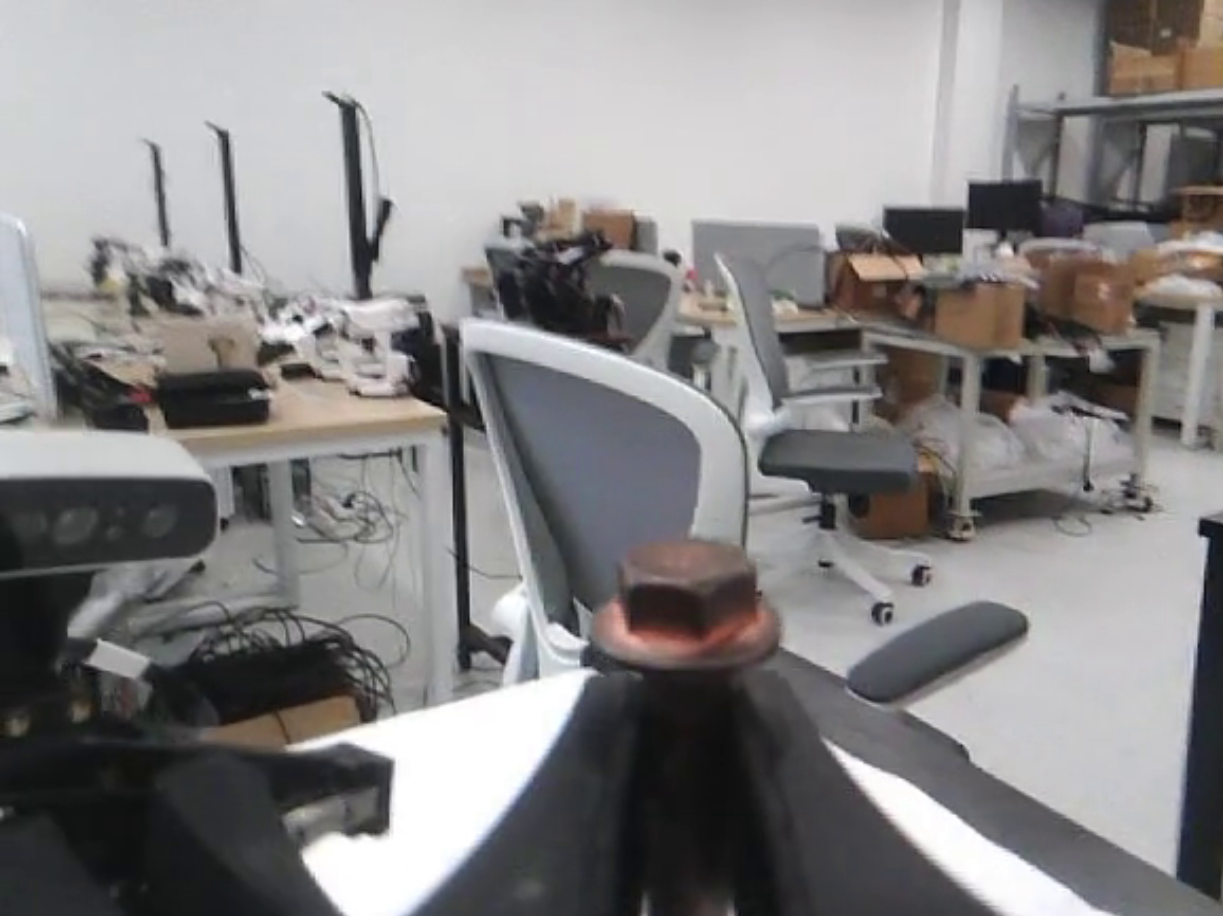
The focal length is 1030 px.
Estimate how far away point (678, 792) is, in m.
0.108
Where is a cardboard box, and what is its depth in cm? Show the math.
Location: (980, 316)
Edges: (936, 316), (1023, 316)
Span in pixels = 1023 - 936 = 87 px
Physical span: about 28.9 cm
Depth = focal length * physical span / span in pixels = 1030 * 28.9 / 87 = 342.1 cm
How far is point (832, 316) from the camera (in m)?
3.844
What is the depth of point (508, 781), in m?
0.709
